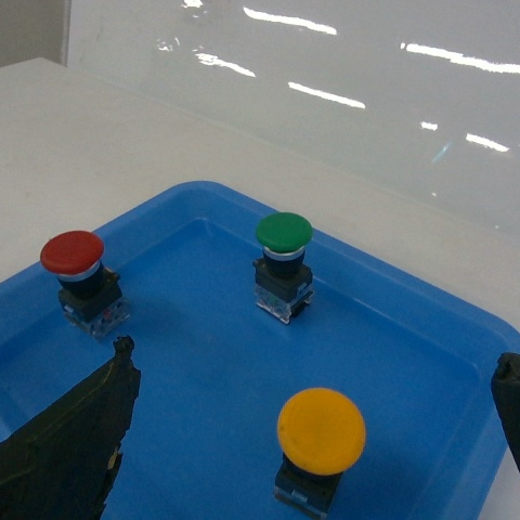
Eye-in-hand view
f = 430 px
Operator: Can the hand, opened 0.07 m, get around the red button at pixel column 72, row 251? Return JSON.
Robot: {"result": true}
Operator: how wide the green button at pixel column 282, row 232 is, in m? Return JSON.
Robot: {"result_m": 0.037}
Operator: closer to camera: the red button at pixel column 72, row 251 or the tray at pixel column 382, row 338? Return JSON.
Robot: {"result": "red button"}
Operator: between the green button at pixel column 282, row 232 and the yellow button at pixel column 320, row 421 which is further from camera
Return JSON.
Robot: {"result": "green button"}
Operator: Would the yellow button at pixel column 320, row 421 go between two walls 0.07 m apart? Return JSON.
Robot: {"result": true}
